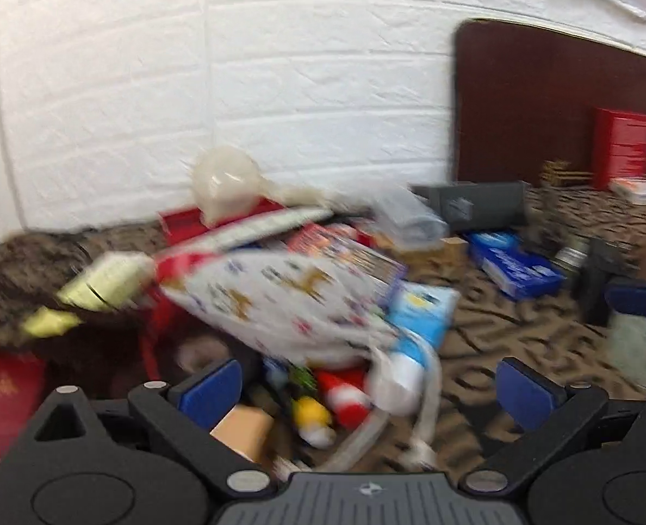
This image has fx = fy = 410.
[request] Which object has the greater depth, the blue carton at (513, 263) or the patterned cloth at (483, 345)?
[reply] The blue carton
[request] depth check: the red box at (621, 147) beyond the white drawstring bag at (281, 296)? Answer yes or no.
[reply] Yes
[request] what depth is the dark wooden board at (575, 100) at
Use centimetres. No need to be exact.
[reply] 49 cm
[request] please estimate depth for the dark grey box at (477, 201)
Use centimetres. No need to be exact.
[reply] 35 cm
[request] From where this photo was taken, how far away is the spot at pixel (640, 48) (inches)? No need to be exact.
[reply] 19 in
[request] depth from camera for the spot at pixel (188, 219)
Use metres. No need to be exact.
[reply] 0.44 m
